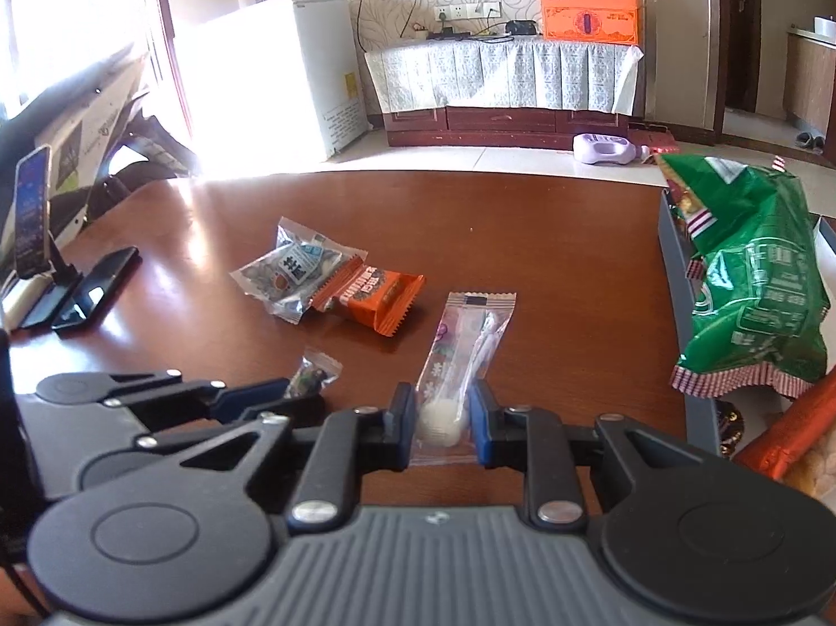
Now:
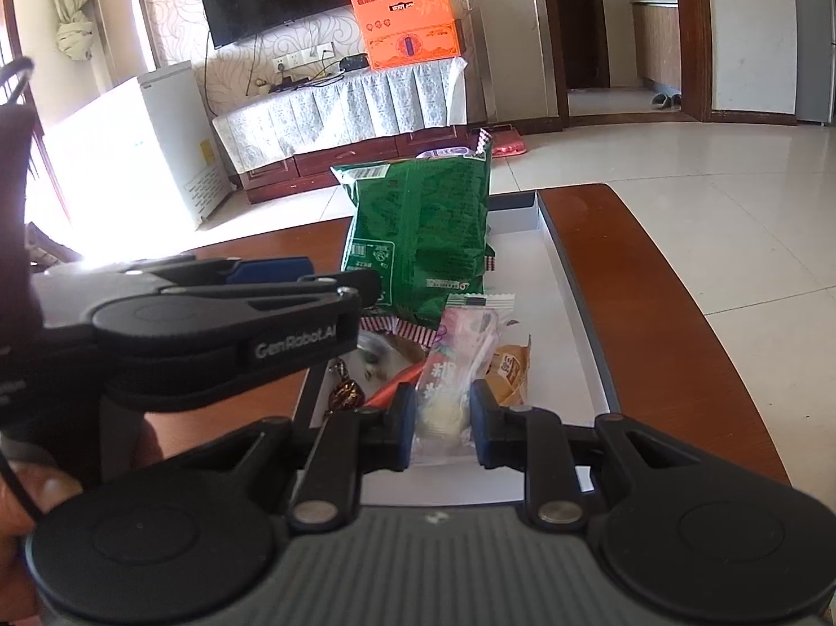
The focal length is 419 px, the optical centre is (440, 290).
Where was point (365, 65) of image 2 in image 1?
[533, 32]
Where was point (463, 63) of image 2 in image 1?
[639, 54]
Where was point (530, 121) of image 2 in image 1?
[685, 129]
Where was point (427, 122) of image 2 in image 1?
[592, 104]
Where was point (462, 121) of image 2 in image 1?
[627, 111]
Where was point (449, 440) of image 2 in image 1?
moved
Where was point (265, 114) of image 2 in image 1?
[424, 59]
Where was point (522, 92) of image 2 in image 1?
[683, 97]
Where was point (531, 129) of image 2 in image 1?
[684, 137]
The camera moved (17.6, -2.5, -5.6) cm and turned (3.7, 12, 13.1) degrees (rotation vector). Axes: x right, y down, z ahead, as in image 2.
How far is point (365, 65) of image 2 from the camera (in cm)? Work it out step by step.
Match in image 1: (533, 32)
Lens distortion: too large to triangulate
Depth ≈ 191.3 cm
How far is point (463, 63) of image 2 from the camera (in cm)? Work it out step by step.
Match in image 1: (639, 54)
Lens distortion: too large to triangulate
Depth ≈ 157.5 cm
